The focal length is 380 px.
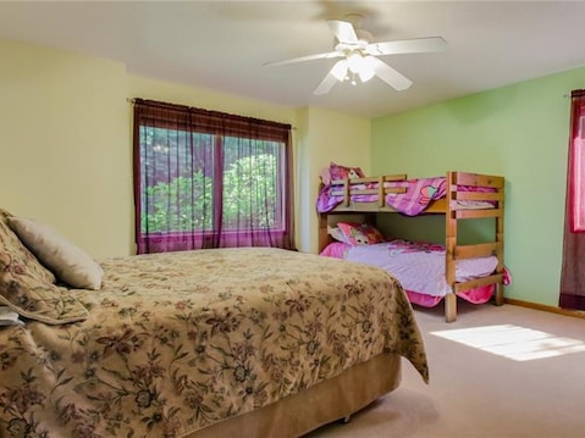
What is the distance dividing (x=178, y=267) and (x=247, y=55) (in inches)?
76.6

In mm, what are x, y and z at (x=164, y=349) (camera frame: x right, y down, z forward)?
(-389, 402, 1224)

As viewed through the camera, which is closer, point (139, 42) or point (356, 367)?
point (356, 367)

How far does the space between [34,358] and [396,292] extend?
1.46m

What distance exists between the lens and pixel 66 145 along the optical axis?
10.5 feet

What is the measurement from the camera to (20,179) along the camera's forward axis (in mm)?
3048

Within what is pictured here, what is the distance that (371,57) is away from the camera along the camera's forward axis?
249 cm

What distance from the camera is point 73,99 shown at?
3.24m

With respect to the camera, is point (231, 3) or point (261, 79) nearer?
point (231, 3)

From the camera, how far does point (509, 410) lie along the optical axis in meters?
1.77

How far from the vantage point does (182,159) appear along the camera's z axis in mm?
3948

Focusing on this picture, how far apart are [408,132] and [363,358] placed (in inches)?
144

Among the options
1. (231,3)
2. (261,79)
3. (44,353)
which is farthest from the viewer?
(261,79)

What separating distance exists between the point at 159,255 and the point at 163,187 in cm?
155

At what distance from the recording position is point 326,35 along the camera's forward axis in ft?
8.92

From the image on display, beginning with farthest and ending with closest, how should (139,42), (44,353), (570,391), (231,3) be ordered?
(139,42) → (231,3) → (570,391) → (44,353)

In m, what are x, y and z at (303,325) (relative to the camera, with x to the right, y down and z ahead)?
(0.05, 0.43, 1.55)

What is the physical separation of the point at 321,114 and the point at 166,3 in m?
2.64

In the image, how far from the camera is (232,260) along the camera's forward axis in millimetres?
2216

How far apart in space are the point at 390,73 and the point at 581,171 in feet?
6.50

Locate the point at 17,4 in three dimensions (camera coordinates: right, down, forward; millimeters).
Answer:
(-1638, -1292, 2476)

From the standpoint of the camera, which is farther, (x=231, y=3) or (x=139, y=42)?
(x=139, y=42)

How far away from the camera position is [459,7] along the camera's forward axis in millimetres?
2237
